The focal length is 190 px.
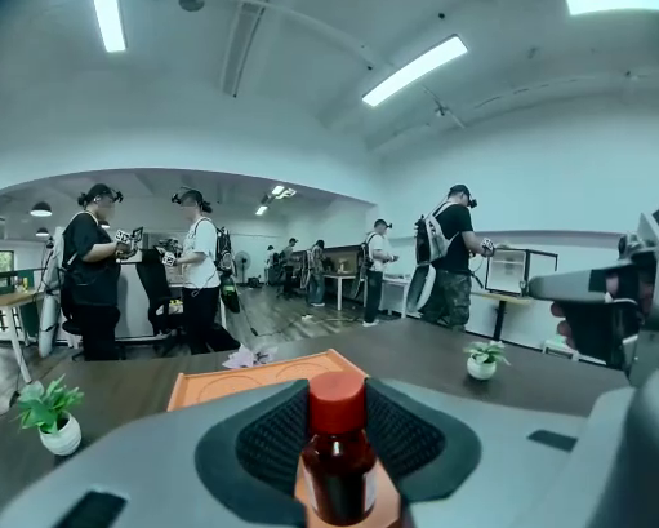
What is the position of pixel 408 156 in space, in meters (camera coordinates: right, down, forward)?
(1.380, -1.947, 3.159)

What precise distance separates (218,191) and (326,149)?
3.636 meters

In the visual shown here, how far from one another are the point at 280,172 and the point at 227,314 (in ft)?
8.583

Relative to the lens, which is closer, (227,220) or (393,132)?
(393,132)

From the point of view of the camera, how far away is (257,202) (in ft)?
18.325

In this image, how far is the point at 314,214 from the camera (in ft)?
19.387

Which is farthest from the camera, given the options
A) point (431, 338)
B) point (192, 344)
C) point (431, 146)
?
point (431, 146)

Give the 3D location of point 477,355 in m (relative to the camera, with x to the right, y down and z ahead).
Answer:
(0.303, 0.180, 0.308)

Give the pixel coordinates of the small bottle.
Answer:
(338, 462)

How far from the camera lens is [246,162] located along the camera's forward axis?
8.091 ft

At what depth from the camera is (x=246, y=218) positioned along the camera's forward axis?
5.459m

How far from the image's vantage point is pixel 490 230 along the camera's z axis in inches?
83.35

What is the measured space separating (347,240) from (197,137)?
366.4cm

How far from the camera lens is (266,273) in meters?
5.752

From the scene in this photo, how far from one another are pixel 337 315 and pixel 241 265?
11.141ft

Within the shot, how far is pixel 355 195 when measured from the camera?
3399 millimetres

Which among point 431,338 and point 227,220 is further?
point 227,220

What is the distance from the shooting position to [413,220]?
3145 mm
